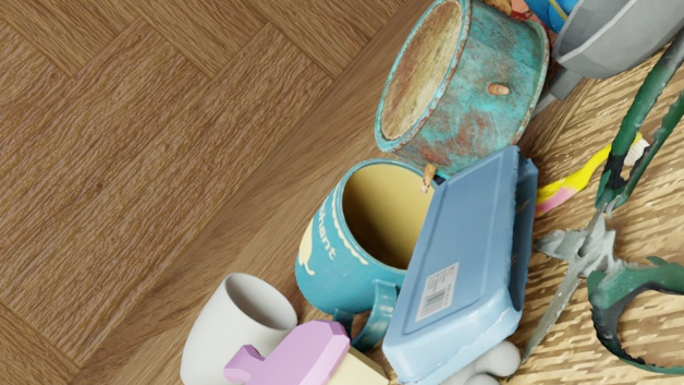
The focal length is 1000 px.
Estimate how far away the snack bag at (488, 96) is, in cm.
78.9
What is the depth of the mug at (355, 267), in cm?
66.5
